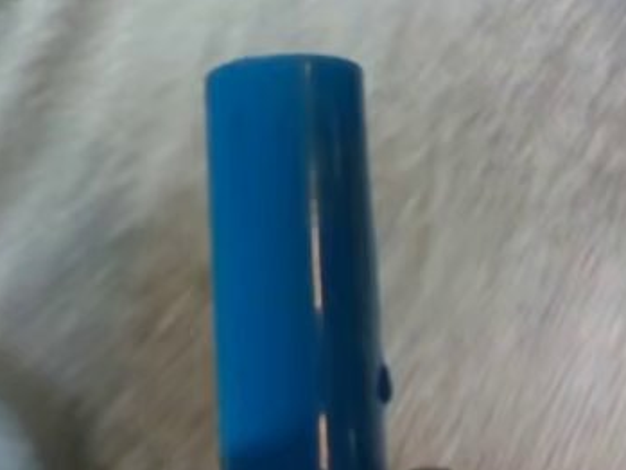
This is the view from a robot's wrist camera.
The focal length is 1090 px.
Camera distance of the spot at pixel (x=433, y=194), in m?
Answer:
0.188 m.
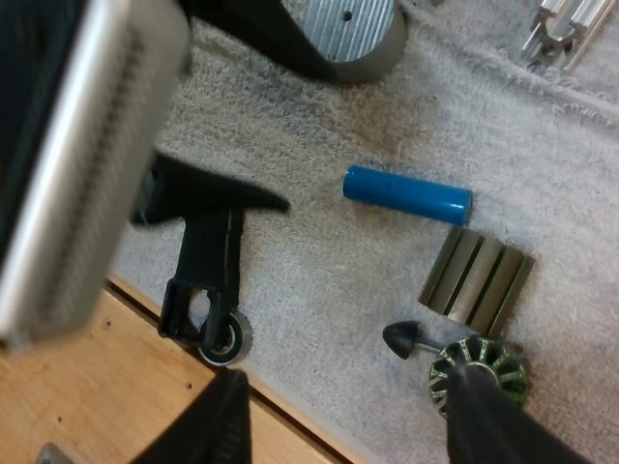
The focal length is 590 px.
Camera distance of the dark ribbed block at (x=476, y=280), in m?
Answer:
0.270 m.
